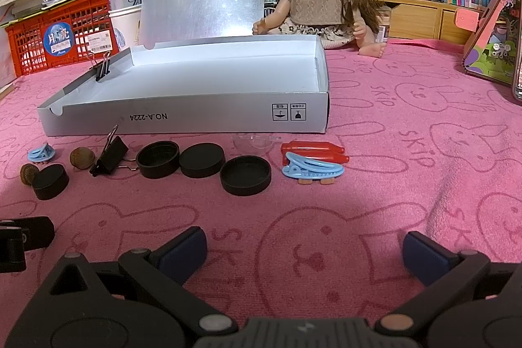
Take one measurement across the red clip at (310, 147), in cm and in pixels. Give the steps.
True span ≈ 4.4 cm
Opposite edges: (281, 147), (342, 147)
Span in pixels = 342 − 281 = 61 px
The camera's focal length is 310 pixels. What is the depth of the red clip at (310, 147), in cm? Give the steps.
Distance from the camera = focal length × true span ÷ span in pixels = 310 × 4.4 ÷ 61 = 22.4 cm
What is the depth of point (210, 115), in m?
0.24
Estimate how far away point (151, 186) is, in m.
0.20
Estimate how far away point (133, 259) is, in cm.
7.9
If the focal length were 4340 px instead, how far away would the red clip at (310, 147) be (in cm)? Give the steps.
Distance from the camera = focal length × true span ÷ span in pixels = 4340 × 4.4 ÷ 61 = 313.0 cm
